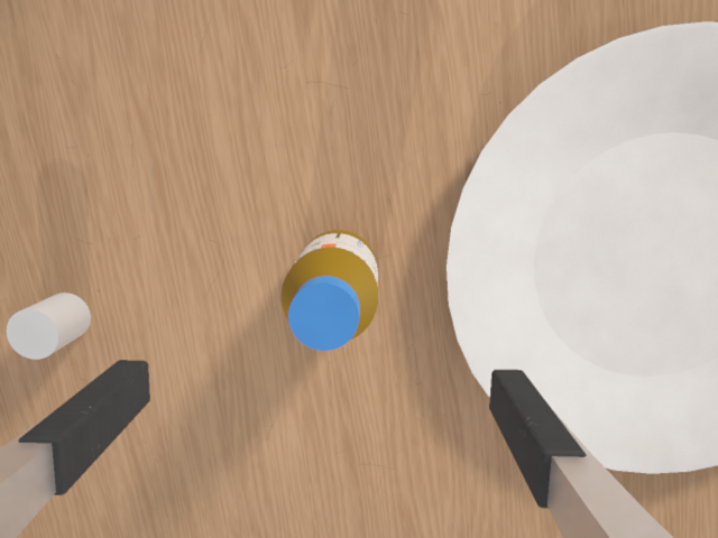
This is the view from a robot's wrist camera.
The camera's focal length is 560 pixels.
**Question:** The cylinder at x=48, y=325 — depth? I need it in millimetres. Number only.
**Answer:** 307

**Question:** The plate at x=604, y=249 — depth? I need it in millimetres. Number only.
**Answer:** 321

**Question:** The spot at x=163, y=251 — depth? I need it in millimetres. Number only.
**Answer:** 333

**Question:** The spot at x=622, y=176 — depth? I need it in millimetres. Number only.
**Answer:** 312

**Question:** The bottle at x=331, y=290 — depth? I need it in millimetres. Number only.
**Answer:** 233

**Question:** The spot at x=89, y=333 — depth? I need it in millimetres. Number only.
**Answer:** 346

